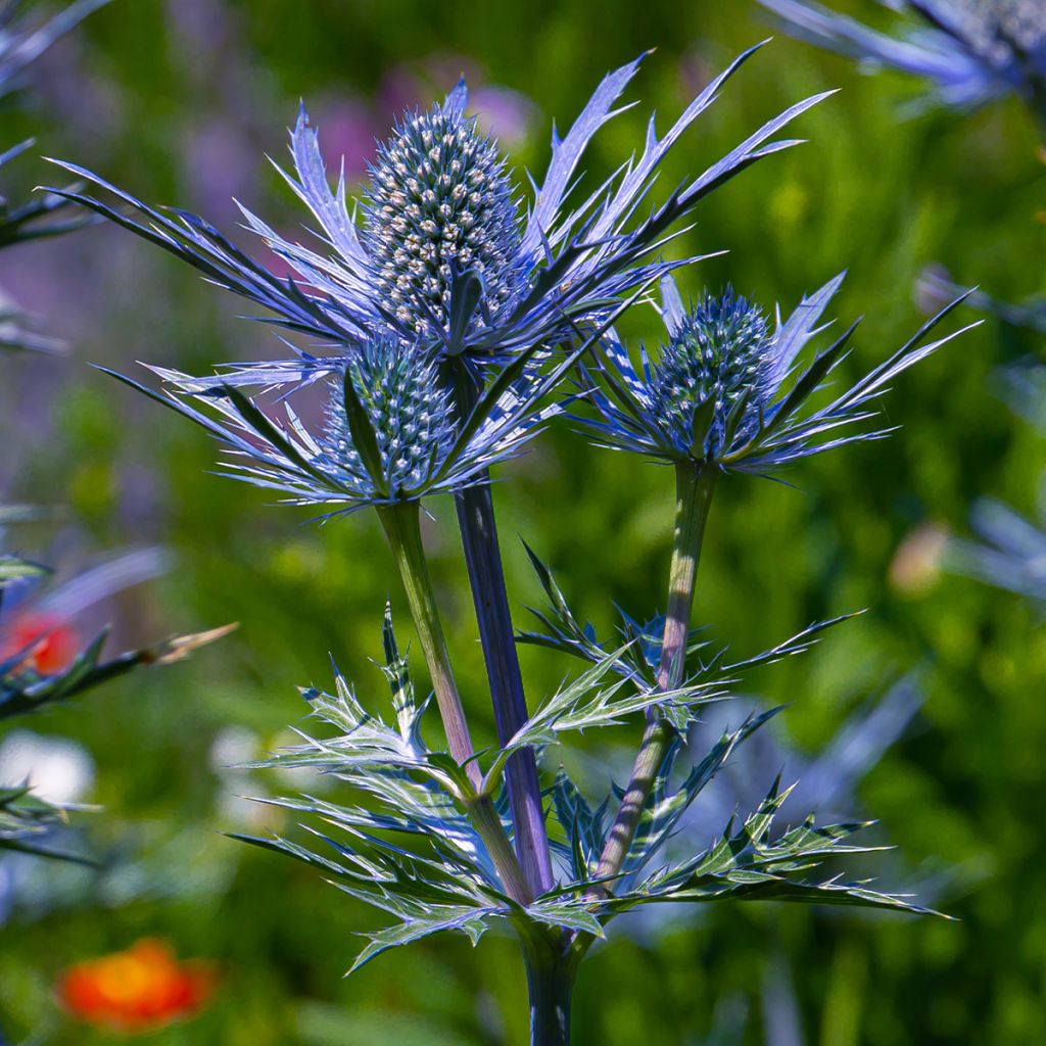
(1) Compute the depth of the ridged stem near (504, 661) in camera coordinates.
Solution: 23.3 cm.
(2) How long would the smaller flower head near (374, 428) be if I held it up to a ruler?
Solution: Estimated 5.5 cm.
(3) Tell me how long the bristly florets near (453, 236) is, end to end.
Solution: close to 9.7 cm
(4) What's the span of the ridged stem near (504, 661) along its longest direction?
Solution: Somewhere around 6.8 cm.
